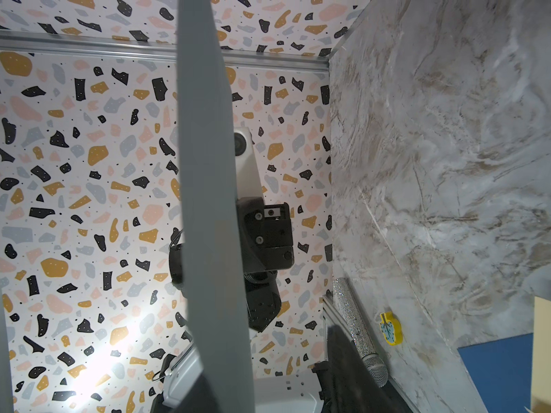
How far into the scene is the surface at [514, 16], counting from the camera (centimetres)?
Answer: 22.9 cm, roughly.
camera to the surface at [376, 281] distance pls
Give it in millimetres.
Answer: That's 500 mm.
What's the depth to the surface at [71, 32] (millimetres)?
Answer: Looks like 584 mm.
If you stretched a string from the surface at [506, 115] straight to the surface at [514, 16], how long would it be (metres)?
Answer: It's about 0.094 m.
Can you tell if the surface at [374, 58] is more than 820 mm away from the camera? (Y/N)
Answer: N.
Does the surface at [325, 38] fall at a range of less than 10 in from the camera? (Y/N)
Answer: N.
